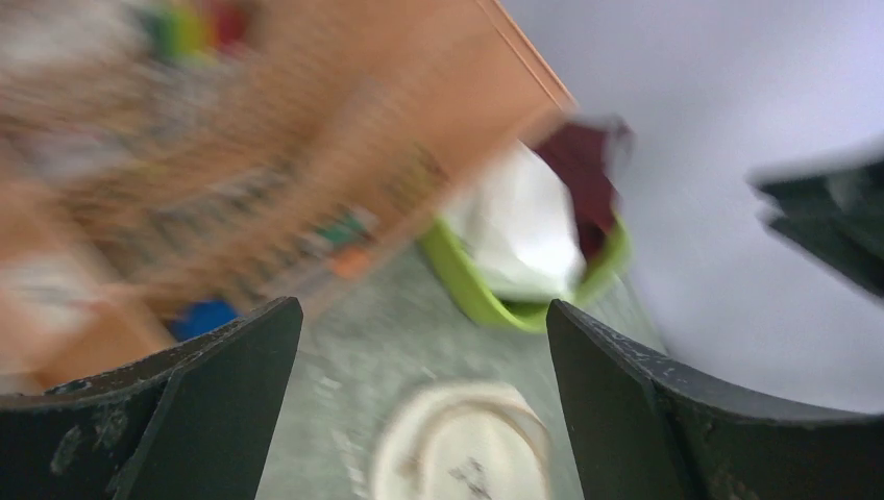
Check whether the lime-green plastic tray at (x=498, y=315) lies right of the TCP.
yes
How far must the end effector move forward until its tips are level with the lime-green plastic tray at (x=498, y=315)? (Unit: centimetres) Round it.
17 centimetres
